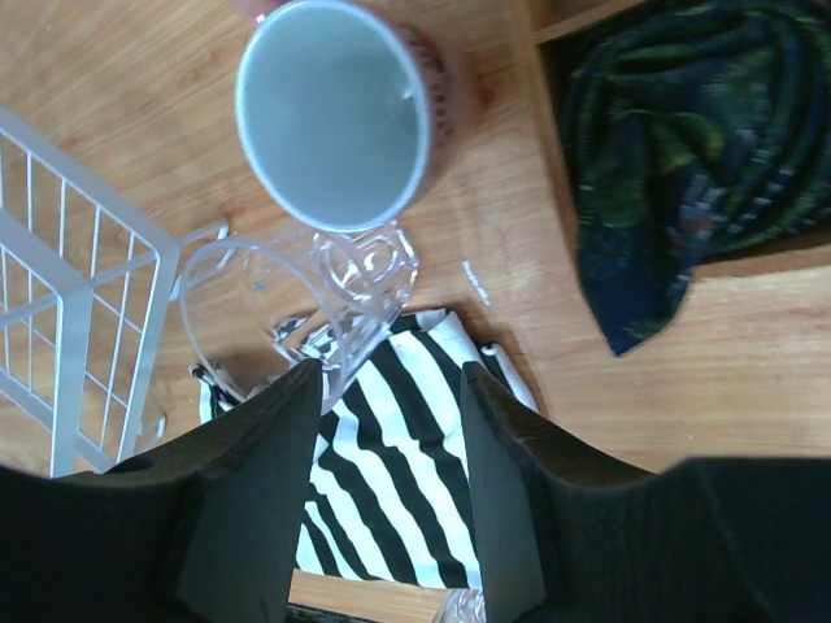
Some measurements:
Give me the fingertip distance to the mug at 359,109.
12.0 centimeters

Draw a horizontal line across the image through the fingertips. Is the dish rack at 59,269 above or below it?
above

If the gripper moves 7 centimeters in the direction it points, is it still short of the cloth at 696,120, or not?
no

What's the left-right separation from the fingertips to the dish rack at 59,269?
left by 15.0 centimeters

